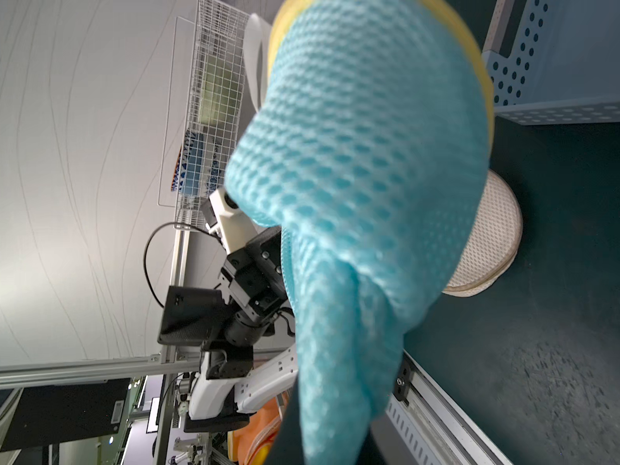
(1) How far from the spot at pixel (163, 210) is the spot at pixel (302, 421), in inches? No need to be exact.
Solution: approx. 26 in
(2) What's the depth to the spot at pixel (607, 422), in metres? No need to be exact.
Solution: approx. 0.23 m
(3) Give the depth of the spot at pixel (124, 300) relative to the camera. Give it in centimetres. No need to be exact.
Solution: approx. 65 cm
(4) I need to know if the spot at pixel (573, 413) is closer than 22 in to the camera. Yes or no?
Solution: yes
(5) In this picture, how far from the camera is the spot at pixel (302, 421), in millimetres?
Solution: approx. 65 mm
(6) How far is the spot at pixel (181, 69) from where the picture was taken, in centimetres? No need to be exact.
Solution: approx. 55 cm
